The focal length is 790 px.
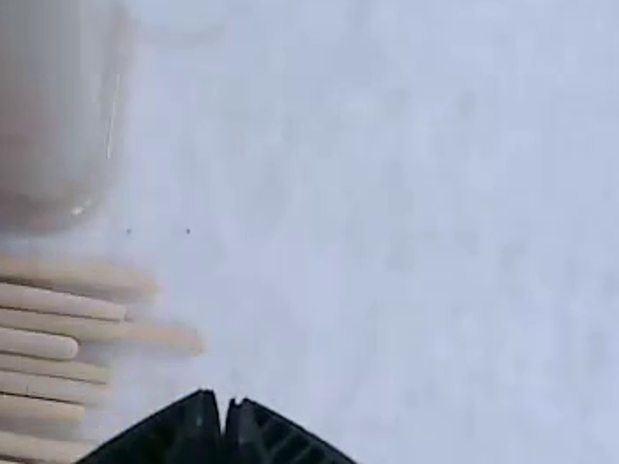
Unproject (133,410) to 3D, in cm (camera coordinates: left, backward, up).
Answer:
(4.3, -19.1, -4.4)

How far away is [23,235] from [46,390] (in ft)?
0.129

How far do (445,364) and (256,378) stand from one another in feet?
0.165

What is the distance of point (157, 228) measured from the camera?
0.204 meters

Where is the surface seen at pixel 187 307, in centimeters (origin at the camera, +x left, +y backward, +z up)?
(3.1, -20.0, -1.9)

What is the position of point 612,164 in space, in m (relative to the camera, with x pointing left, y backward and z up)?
(-0.086, -0.234, 0.019)

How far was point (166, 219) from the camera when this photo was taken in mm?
206

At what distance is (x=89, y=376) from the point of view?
0.621ft

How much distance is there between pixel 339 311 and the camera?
208 mm

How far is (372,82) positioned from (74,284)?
0.099m

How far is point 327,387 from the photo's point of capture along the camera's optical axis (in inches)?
7.94

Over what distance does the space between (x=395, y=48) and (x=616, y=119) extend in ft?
0.221

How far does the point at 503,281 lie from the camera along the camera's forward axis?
0.718 feet

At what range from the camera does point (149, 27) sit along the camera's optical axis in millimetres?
219

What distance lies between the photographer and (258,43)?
0.224 m

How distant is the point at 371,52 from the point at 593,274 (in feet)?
0.287

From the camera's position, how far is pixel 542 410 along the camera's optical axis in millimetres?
211

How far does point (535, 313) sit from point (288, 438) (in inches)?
4.71
